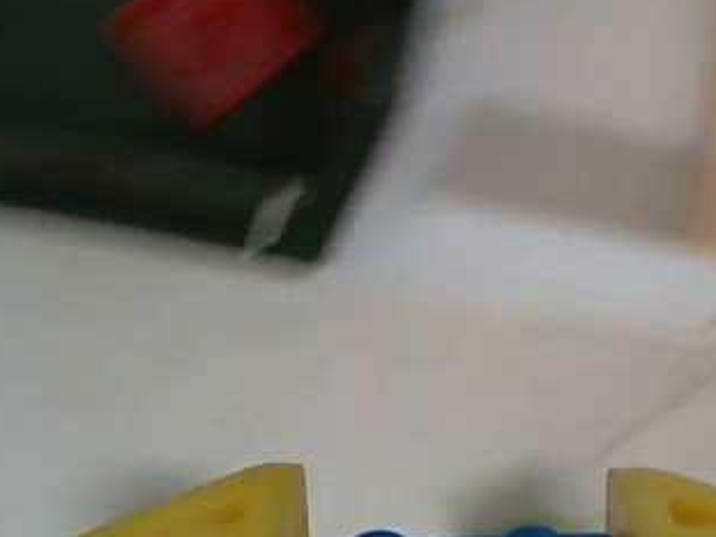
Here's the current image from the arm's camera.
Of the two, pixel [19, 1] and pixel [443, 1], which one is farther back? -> Pixel [19, 1].
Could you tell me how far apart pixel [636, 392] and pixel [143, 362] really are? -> 14.0cm.
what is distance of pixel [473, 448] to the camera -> 25.7cm.
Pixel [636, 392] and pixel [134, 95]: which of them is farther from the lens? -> Pixel [636, 392].
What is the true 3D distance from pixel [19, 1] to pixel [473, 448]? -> 16.4cm.
